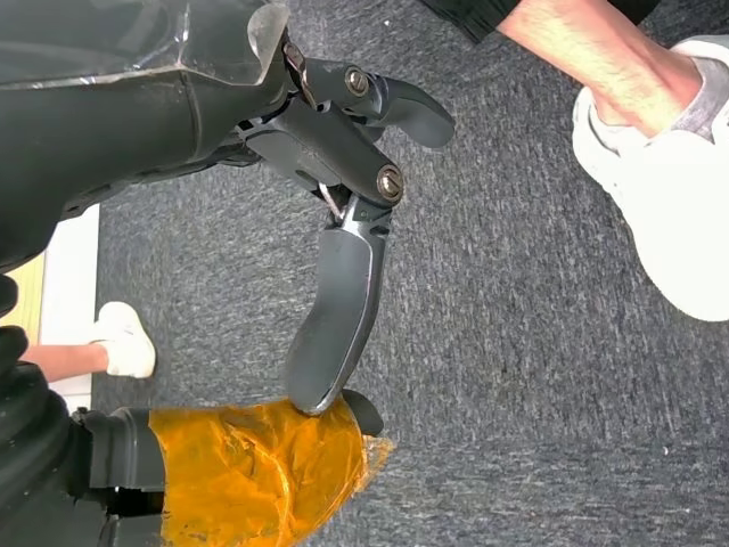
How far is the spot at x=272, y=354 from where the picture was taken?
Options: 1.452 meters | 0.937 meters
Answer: 0.937 meters
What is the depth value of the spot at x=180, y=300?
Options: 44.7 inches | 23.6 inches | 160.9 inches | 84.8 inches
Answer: 44.7 inches
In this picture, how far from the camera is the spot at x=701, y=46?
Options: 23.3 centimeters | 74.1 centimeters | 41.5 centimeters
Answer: 41.5 centimeters
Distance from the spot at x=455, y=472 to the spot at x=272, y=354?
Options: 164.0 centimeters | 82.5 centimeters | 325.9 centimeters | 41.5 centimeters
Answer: 41.5 centimeters
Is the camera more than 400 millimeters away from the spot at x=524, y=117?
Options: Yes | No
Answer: Yes
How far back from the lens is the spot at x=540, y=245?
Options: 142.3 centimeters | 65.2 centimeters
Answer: 65.2 centimeters
